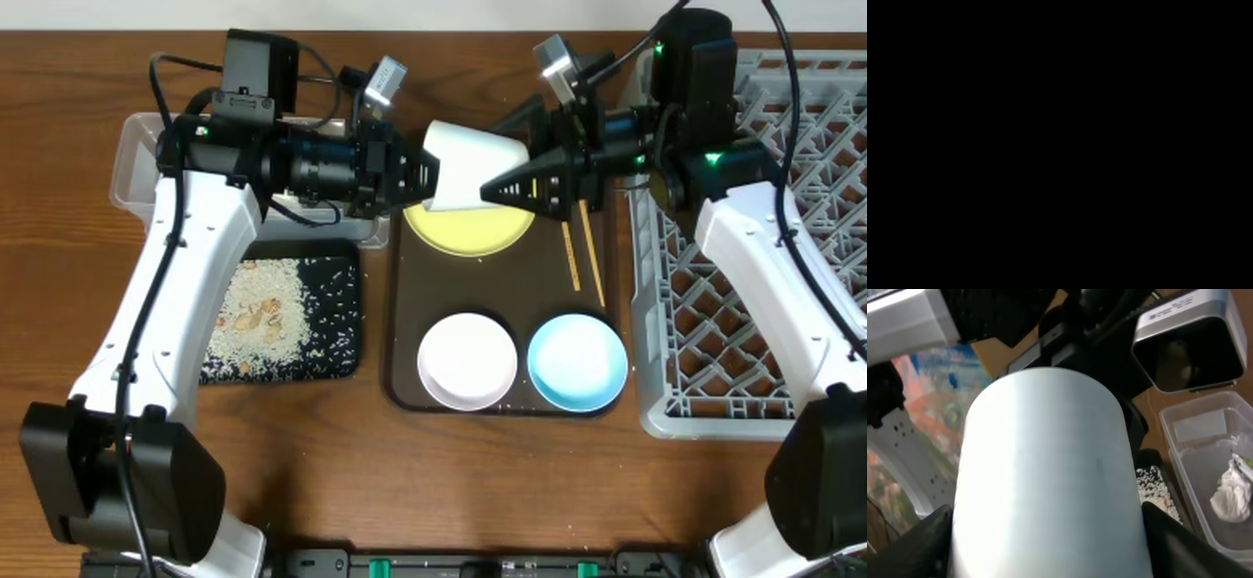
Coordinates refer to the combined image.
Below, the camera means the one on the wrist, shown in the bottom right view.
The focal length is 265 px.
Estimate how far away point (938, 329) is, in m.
0.240
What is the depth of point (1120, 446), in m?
0.093
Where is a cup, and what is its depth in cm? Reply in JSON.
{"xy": [1045, 473], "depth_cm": 7.6}
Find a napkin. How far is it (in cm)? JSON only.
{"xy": [1231, 490], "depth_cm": 40.0}
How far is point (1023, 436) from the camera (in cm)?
8.3
